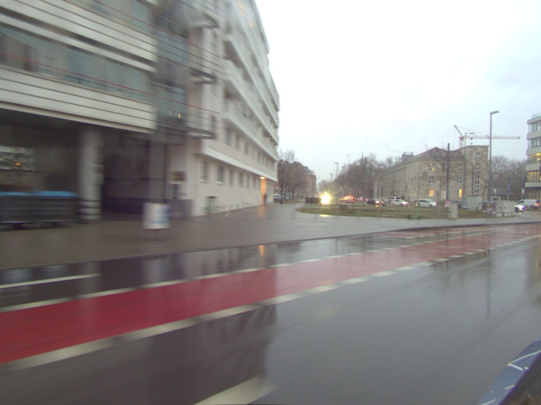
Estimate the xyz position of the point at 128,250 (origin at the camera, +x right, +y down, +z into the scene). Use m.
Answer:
(-4.02, 1.30, 9.28)

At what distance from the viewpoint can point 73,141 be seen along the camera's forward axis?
19457 millimetres

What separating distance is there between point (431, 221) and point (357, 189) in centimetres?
4695

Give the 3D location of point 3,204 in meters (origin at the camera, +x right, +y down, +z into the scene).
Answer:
(-9.24, 0.06, 11.06)

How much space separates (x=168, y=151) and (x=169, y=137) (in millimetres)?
1304

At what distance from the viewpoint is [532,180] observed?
276 ft

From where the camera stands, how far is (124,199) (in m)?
21.1

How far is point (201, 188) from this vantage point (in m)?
21.7

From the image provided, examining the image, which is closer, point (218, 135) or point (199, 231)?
point (199, 231)

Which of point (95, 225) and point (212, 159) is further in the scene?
point (212, 159)

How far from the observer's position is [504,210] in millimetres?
30590

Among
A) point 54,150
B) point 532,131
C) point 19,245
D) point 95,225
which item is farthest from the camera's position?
point 532,131

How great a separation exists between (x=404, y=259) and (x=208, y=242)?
6.08 m

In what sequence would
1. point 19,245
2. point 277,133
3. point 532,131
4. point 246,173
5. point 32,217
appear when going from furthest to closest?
point 532,131 > point 277,133 > point 246,173 > point 32,217 > point 19,245

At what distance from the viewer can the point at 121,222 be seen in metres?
15.3

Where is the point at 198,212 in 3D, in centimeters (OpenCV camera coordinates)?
(-465, 61, 2141)

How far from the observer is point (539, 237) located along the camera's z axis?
1519cm

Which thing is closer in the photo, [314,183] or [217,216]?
[217,216]

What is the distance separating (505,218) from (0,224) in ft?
104

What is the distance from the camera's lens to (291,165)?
234 feet

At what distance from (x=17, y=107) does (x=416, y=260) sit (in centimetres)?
1442

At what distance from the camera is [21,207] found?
11.5 meters

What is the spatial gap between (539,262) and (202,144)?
1666 centimetres
